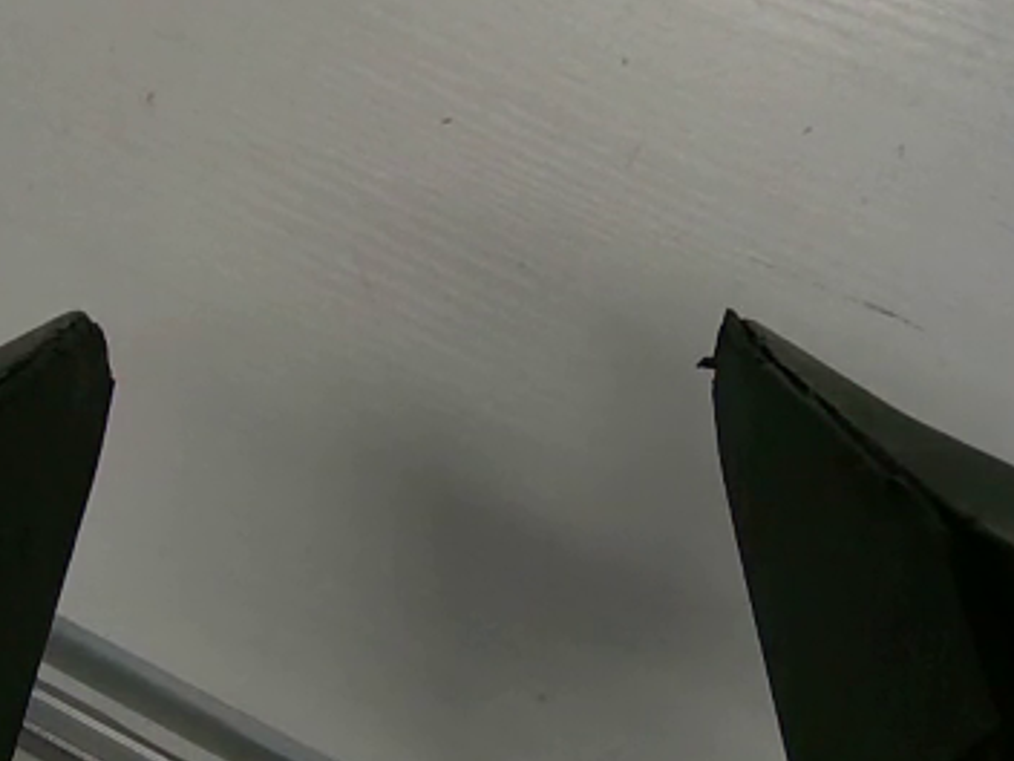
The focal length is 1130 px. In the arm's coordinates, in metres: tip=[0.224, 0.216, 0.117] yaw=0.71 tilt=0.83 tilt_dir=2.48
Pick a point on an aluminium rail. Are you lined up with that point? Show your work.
Aluminium rail: pixel (139, 736)
Spot straight below the gripper: (531, 259)
Error right in the image ≈ -0.101 m
Error up in the image ≈ -0.127 m
Image right, in the arm's axes = (cos(yaw), sin(yaw)) = (cos(0.71), sin(0.71)) = (0.758, 0.652)
Image up, in the arm's axes = (-sin(yaw), cos(yaw)) = (-0.652, 0.758)
Move = error right · image right + error up · image up = -0.101 · (0.758, 0.652) + (-0.127) · (-0.652, 0.758) = (0.006, -0.162) m
New position = tip + move = (0.224, 0.216) + (0.006, -0.162) = (0.230, 0.054) m
Distance to move = √(0.006² + (-0.162)²) = 0.162 m
Lined up (within 0.02 m)? 0.162 ≥ 0.02, so no
